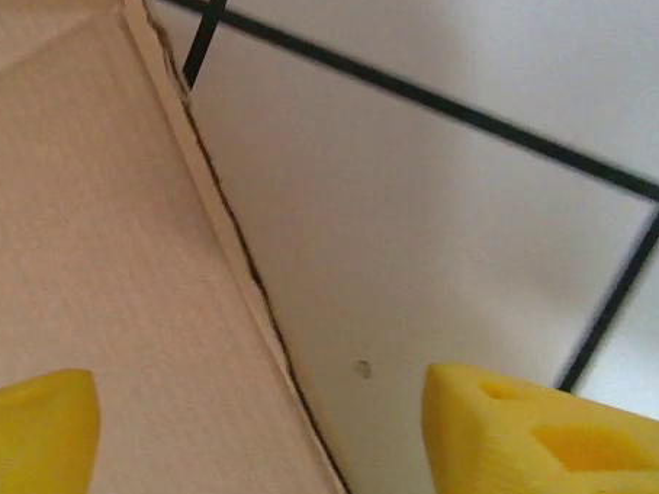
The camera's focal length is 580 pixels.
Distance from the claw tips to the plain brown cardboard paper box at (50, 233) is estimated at 7.4 centimetres.
